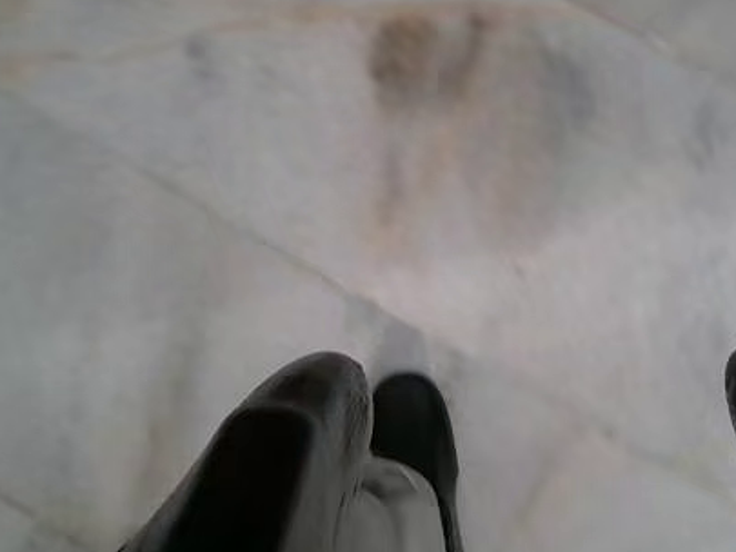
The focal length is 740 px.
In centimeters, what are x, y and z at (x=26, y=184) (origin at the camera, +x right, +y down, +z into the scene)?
(-31.7, -8.4, 72.5)

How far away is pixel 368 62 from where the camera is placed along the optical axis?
685 millimetres

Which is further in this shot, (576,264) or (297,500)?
(576,264)

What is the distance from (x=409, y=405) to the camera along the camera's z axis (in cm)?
62.4

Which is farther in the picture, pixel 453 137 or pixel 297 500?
pixel 453 137

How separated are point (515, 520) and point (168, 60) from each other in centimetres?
52.6

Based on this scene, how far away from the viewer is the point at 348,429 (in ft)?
0.291

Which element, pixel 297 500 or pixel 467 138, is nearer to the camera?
pixel 297 500

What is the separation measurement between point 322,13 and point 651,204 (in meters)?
0.346

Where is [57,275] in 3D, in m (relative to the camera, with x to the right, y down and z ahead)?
(-0.285, 0.001, 0.709)

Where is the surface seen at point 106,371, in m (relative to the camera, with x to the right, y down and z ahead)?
(-0.237, 0.089, 0.690)

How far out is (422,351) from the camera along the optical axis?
65.1cm

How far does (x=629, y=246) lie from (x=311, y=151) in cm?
29.8

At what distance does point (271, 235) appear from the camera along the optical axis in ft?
2.236

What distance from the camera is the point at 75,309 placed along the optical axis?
702mm

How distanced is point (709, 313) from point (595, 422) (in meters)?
0.140

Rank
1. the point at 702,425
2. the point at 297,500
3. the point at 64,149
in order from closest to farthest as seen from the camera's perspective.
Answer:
the point at 297,500 → the point at 702,425 → the point at 64,149

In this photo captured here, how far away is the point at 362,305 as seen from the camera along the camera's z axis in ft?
2.175

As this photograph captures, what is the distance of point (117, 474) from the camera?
0.677 meters

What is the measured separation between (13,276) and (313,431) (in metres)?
0.718

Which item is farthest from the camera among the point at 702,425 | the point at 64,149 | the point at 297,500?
the point at 64,149

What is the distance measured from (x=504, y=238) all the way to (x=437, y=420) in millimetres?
172

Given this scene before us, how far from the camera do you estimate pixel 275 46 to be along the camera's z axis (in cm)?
69.9
